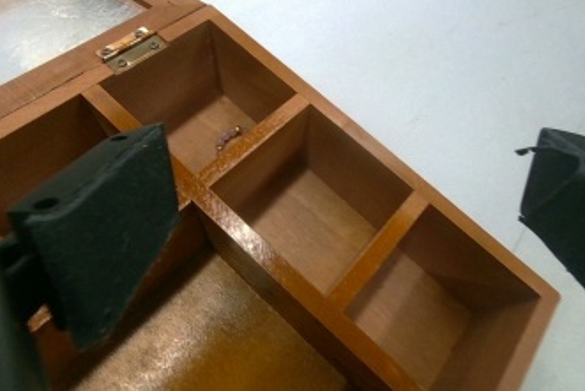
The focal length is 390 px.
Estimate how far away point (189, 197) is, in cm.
13.5
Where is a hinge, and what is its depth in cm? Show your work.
Location: (142, 43)
Endpoints: (106, 63), (157, 35)
Size in the image = √((157 - 106)² + (63 - 35)²) = 58 px
Real size ≈ 2.4 cm
Depth = focal length × real size / size in the image = 390 × 2.4 / 58 = 16.1 cm
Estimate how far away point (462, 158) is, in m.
0.228
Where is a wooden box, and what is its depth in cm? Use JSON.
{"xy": [273, 315], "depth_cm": 16.8}
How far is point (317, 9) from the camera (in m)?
0.264
